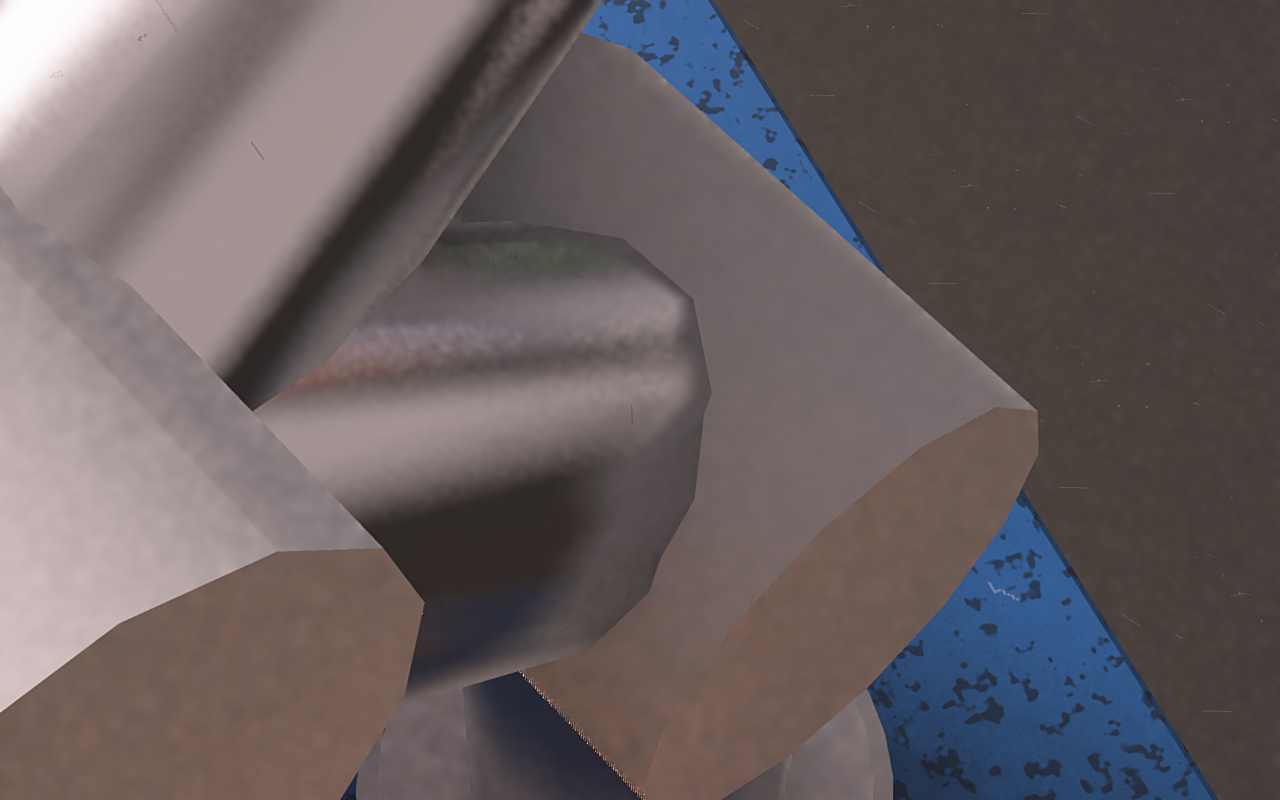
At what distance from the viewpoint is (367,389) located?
281 millimetres

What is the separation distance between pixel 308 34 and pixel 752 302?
8.4 cm

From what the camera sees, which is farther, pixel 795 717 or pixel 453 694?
pixel 453 694

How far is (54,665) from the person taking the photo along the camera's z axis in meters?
0.21

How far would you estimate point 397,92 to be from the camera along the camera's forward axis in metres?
0.28

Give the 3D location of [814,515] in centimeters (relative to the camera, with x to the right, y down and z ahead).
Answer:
(2.1, 1.4, 32.7)

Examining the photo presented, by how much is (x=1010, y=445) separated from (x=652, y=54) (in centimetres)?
26.8

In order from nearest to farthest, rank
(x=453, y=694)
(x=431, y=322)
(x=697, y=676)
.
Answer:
(x=431, y=322), (x=697, y=676), (x=453, y=694)

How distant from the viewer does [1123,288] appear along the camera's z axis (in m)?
1.66

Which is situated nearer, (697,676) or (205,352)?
(205,352)

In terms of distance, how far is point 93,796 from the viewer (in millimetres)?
231

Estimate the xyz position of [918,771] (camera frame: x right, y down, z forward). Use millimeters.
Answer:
(54, 72, 524)

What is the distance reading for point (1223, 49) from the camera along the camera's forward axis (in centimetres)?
175.3

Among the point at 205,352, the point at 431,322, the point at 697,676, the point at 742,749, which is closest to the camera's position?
the point at 205,352

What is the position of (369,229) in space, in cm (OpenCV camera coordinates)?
(-2.8, -1.8, 28.2)

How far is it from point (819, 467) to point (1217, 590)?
126.6 centimetres

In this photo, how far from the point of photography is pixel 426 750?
48.6 cm

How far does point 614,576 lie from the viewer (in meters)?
0.32

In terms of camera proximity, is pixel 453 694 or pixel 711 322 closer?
pixel 711 322

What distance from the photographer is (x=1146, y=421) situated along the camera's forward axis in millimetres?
1610

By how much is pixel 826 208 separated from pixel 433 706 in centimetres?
16.0

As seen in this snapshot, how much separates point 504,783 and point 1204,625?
3.808ft

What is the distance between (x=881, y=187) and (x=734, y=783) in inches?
52.48
